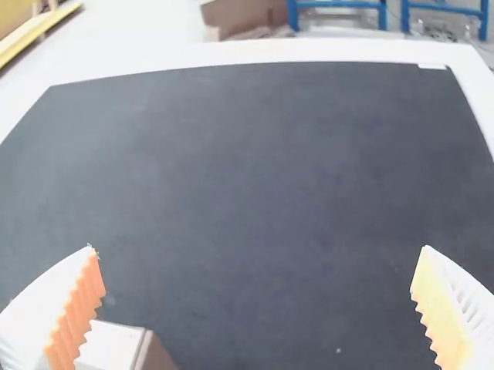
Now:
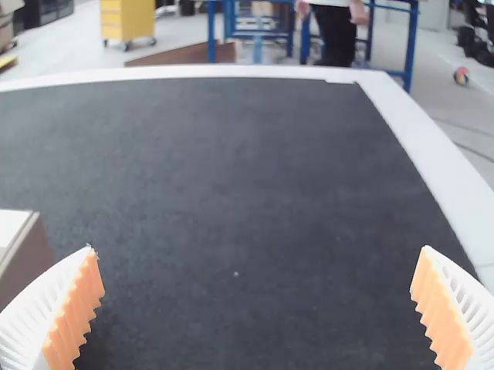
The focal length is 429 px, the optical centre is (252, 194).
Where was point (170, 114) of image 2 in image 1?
[258, 119]
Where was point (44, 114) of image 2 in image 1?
[118, 115]
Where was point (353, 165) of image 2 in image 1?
[447, 199]
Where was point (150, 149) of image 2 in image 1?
[239, 175]
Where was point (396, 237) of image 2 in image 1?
hidden
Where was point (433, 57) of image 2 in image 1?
out of view
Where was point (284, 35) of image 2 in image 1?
out of view
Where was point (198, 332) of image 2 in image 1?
out of view
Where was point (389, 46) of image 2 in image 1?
out of view
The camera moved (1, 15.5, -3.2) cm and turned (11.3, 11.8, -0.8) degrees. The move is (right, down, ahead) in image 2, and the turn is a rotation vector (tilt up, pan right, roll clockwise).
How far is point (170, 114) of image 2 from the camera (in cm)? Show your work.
In image 1: (258, 119)
Lens distortion: small
Without the rotation = (258, 119) rotated by (-11.3, -11.8, 0.8) degrees = (169, 204)
Disparity in y = 204 - 114 = 90 px
Pixels from centre = 204 - 194 = 10 px
Depth = (focal length · move down - pixels from centre · move ahead) / disparity = (429 · 15.5 - 10 · (-3.2)) / 90 = (6649.5 - (-32)) / 90 = 6681.5 / 90 = 74.2 cm
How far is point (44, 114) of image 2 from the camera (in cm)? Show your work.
In image 1: (118, 115)
Lens distortion: too large to triangulate
Depth by eye ≈ 75.9 cm
